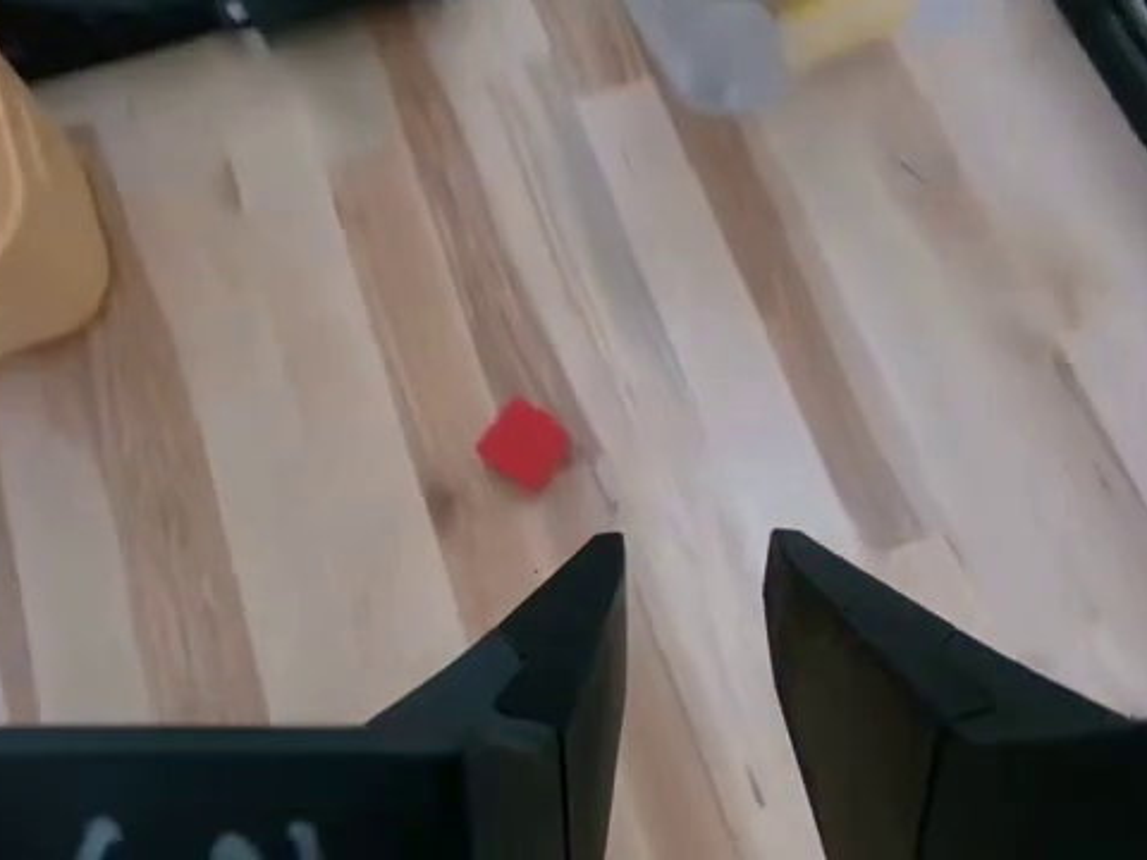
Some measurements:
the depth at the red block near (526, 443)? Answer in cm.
33.1
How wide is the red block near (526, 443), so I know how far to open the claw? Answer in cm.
3.4
